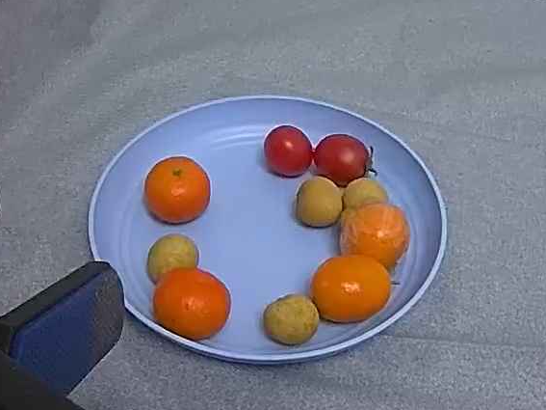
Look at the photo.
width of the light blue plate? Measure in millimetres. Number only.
193
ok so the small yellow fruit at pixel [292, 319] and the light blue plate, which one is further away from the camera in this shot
light blue plate
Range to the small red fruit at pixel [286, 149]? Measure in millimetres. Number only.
424
